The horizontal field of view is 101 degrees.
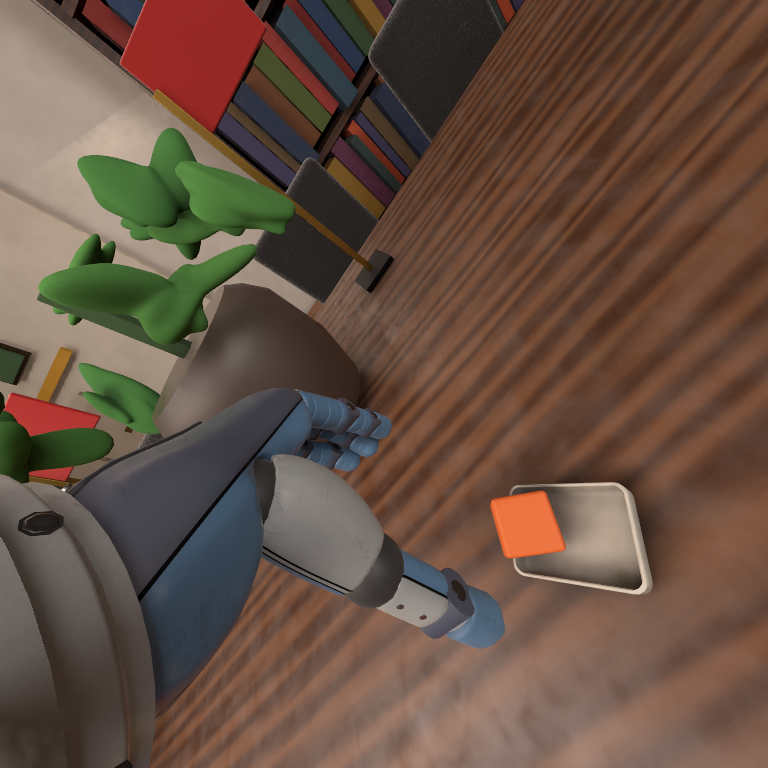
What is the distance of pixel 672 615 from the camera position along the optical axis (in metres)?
0.23

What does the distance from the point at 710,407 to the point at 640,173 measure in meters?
0.31

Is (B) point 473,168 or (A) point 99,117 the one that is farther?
(A) point 99,117

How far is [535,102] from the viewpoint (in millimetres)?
598

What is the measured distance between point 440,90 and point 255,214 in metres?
1.52

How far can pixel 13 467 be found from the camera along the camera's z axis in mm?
398

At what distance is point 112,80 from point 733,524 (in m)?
3.59

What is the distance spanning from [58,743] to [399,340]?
601 millimetres

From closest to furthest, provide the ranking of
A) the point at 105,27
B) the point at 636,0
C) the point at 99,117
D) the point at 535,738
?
the point at 535,738 < the point at 636,0 < the point at 105,27 < the point at 99,117

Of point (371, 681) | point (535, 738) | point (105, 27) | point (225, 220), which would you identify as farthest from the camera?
point (105, 27)

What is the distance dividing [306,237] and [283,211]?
1157mm

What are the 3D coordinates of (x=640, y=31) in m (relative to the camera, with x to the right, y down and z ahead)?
(0.386, -0.530, 0.475)

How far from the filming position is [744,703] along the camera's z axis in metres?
0.19

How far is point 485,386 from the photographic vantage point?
0.43 meters

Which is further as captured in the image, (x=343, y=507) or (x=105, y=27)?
(x=105, y=27)

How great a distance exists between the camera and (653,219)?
0.35 m

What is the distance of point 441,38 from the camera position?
1.32 metres

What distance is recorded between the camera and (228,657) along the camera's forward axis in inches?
24.19

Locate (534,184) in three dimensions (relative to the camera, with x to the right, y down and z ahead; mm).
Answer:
(244, -323, 512)

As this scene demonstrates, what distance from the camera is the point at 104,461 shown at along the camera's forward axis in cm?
320.5

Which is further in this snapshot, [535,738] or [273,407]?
[535,738]

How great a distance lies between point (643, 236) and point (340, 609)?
2.011 ft

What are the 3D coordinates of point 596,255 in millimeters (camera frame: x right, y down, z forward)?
(258, -156, 383)
